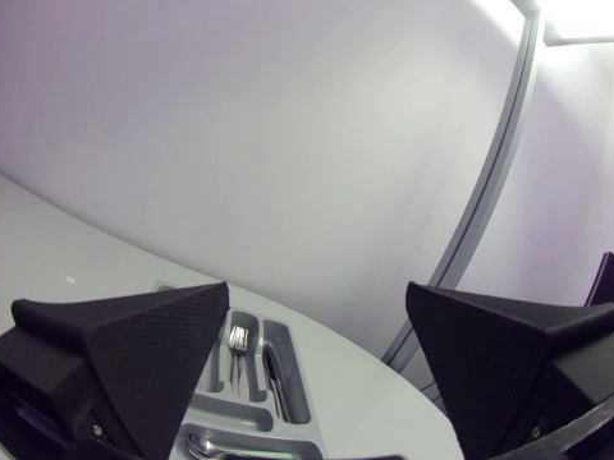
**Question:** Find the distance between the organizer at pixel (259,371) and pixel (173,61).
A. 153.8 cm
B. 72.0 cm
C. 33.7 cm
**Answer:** B

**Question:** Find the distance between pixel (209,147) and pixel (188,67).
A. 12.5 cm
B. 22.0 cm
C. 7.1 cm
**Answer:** B

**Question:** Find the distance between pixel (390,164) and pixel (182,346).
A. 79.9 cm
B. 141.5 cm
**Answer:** A

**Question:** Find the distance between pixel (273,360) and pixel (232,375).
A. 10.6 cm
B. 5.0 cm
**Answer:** A

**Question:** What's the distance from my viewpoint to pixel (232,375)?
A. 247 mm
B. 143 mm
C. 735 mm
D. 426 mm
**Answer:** D

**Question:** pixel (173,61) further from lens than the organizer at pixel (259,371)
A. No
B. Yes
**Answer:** B

